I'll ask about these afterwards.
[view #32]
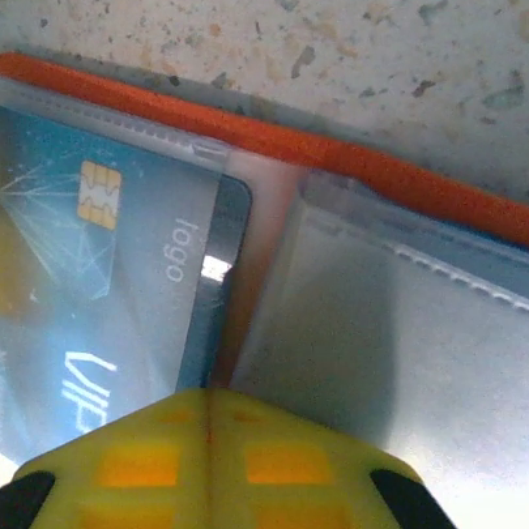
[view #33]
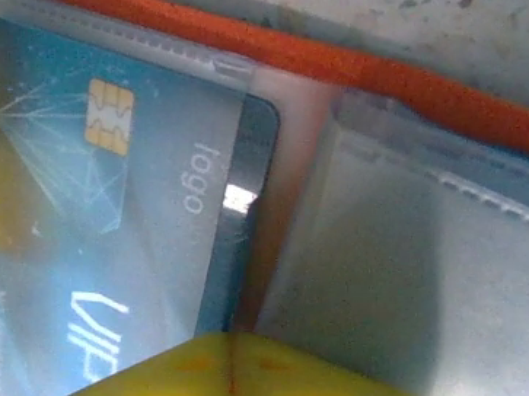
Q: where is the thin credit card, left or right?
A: left
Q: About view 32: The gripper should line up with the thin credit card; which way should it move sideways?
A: left
